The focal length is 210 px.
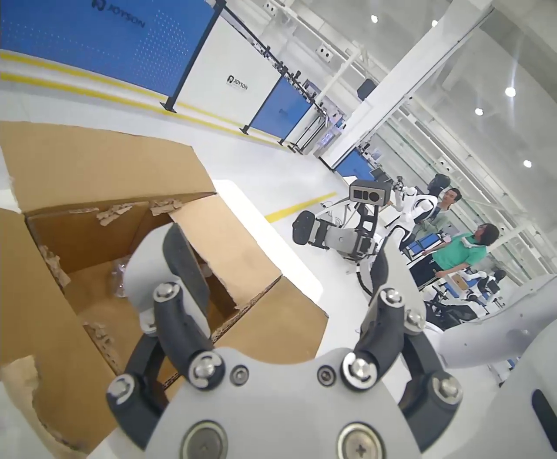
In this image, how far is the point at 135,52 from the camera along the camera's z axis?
161.5 cm

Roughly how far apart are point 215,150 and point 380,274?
264.6 cm

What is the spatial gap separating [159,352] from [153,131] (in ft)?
7.438

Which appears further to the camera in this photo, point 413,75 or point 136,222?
point 413,75

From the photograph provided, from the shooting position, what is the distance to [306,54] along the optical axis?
5.183 meters

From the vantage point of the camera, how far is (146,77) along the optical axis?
1.838 meters

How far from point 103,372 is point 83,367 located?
1.6 cm

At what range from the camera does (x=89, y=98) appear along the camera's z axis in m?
1.509

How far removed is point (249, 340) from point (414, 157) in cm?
715.2

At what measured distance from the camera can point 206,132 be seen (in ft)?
8.418

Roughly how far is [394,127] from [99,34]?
6534mm

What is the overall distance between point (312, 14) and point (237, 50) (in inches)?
183.07

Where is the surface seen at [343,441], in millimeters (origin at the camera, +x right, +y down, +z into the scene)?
(14, 49, 45)

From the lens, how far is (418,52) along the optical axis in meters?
3.854

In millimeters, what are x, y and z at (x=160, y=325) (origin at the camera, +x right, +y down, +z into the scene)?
(-41, 32, 67)

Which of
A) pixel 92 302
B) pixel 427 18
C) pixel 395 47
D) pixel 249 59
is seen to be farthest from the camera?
pixel 395 47

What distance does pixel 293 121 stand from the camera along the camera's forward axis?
402.1cm

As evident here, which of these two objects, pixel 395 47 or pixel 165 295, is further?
pixel 395 47

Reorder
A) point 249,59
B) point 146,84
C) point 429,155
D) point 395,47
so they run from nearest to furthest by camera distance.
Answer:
1. point 146,84
2. point 249,59
3. point 395,47
4. point 429,155

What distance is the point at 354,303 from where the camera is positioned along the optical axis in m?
2.295

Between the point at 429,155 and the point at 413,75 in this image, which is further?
the point at 429,155

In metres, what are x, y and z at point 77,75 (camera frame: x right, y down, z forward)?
(-1.635, -1.217, 1.480)

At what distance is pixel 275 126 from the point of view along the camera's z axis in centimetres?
382.8
